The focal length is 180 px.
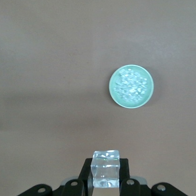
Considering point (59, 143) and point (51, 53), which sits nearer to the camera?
point (51, 53)

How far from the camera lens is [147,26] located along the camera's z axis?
0.560 meters

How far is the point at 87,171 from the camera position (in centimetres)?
13.7

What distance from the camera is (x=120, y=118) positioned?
62.2 centimetres

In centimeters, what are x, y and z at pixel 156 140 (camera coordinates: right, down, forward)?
(20.7, 15.1, 61.9)

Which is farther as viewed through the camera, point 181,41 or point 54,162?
point 54,162

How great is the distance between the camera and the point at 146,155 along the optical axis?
634mm

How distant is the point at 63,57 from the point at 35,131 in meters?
0.280

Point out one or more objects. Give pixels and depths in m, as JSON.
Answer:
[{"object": "ice cube", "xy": [105, 169], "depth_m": 0.137}]

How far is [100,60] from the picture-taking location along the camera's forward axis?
0.598 m

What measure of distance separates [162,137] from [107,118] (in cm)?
20.9

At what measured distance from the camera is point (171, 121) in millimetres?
601

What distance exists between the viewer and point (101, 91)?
0.615 metres

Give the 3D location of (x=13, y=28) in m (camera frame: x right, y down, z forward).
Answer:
(-0.270, -0.224, 0.617)

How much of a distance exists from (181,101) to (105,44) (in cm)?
31.5

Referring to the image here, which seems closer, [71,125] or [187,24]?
[187,24]

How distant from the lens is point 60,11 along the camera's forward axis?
0.588 metres

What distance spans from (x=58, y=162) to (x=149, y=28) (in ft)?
1.848
